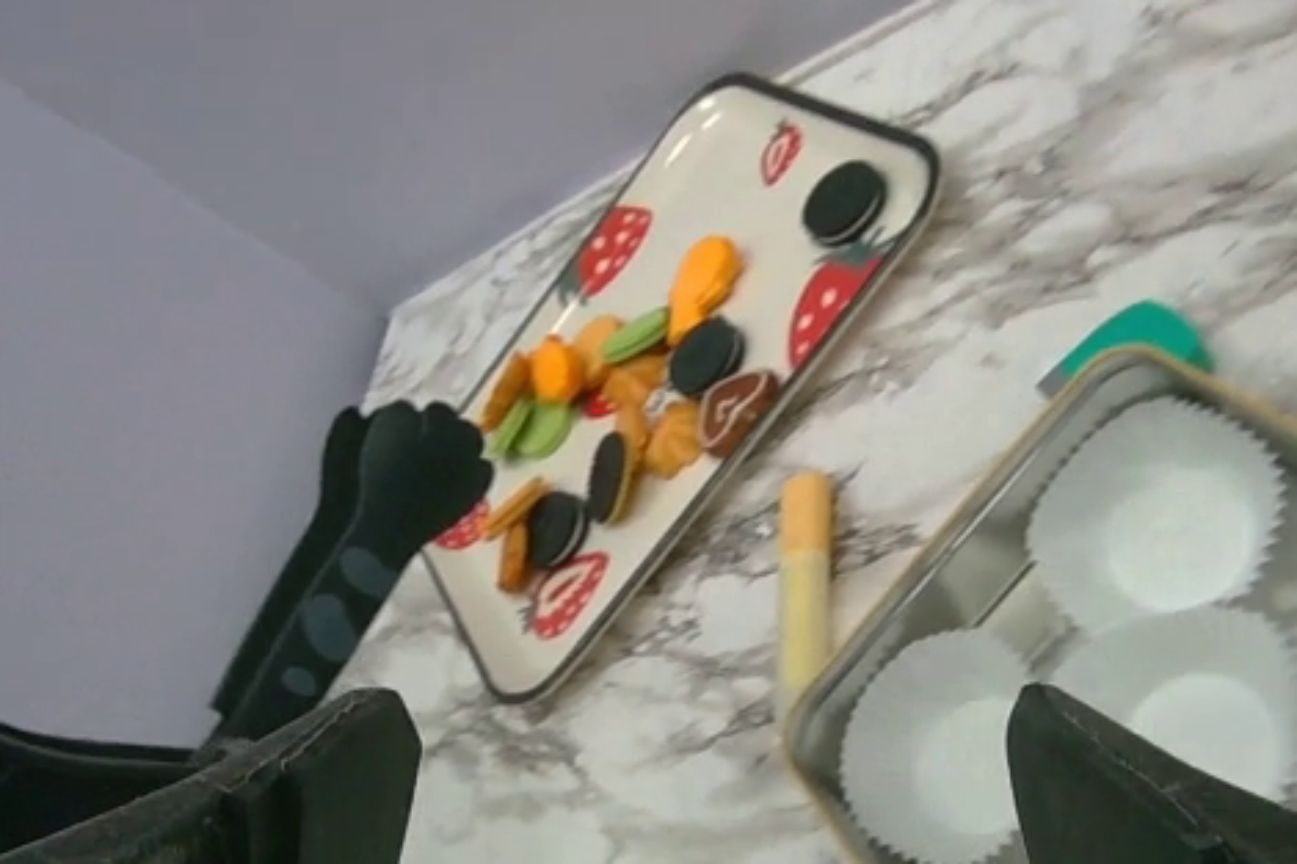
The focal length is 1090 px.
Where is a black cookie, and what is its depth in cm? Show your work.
Location: (713, 349)
Edge pixels: (669, 380), (737, 332)
Apparent size = sqrt((737 - 669)^2 + (380 - 332)^2) = 83 px
Physical size: about 4.5 cm
Distance from the camera = focal length * physical size / apparent size = 1090 * 4.5 / 83 = 59.1 cm
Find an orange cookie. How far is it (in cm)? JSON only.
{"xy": [517, 376], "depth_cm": 65.6}
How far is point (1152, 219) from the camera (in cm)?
43.2
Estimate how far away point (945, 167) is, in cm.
52.7
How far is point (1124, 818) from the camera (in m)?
0.104
